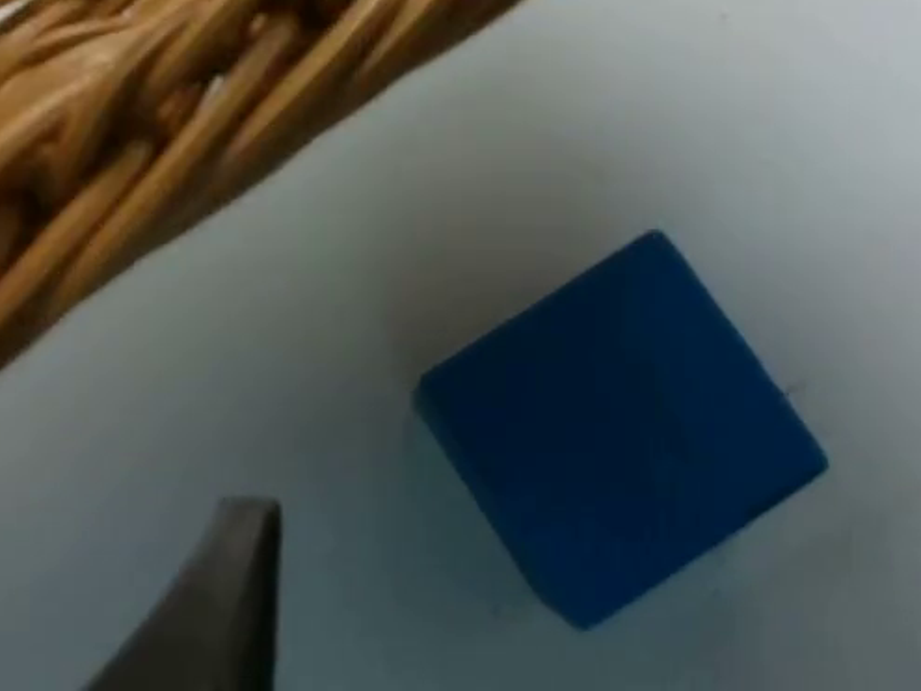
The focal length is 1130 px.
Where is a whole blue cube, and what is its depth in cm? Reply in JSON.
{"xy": [614, 425], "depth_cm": 18.8}
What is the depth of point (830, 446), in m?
0.238
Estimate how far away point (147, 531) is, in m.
0.238
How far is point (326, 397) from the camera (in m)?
0.243
